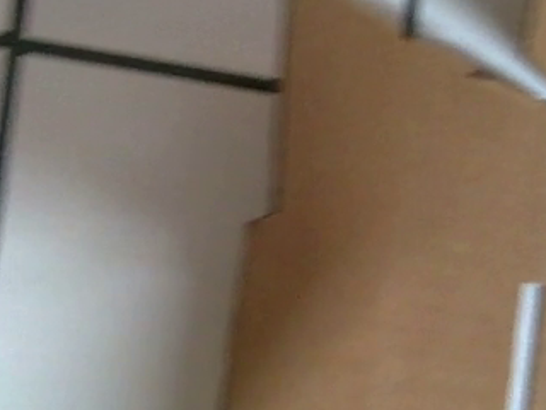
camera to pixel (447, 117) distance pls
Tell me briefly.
Roughly 18.5 cm from the viewpoint.

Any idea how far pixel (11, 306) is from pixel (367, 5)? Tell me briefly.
Just about 11.8 cm.

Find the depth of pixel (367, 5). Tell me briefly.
18.1 cm, roughly.

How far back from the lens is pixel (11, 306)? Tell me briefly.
15.1 cm or so.

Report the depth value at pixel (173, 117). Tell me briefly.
It's roughly 16.5 cm from the lens.

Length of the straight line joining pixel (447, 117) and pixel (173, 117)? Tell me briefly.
Just about 7.5 cm.

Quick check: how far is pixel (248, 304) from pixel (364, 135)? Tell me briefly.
My estimate is 5.3 cm.

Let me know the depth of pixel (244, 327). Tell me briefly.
It's about 16.6 cm away.

